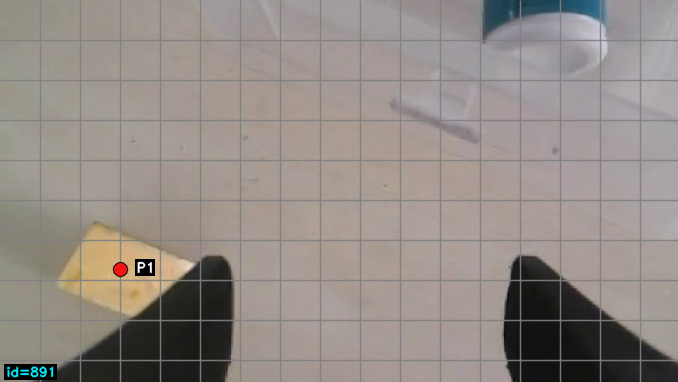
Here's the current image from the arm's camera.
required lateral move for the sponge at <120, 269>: left
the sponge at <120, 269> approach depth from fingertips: 14.6 cm
